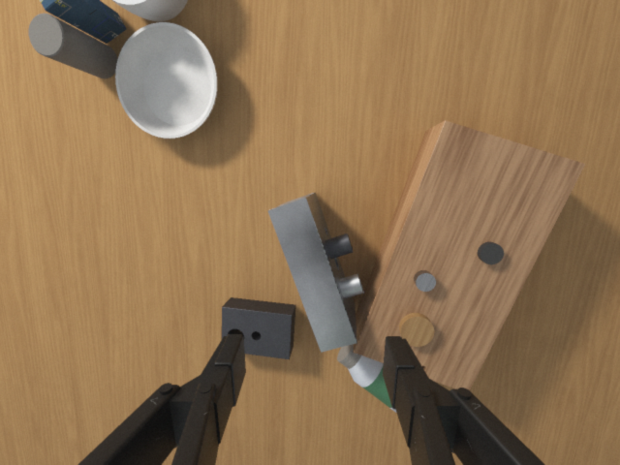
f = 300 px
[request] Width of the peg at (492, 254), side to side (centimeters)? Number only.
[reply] 2
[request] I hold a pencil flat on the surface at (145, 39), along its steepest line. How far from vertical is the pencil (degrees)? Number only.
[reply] 27
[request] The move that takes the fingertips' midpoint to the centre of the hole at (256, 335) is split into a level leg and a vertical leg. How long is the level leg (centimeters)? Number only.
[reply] 12
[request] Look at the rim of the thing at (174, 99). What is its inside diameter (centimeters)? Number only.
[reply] 10
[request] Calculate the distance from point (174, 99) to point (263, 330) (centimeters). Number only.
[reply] 26
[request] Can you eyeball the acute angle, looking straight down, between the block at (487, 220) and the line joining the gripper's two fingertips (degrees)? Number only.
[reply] 73
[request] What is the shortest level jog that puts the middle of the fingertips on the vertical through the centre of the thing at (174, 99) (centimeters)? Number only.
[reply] 24
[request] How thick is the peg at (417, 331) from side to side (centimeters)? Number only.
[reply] 3
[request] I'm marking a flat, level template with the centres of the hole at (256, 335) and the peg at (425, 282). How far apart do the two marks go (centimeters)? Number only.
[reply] 18
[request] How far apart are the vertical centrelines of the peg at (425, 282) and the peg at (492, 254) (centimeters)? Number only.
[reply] 6
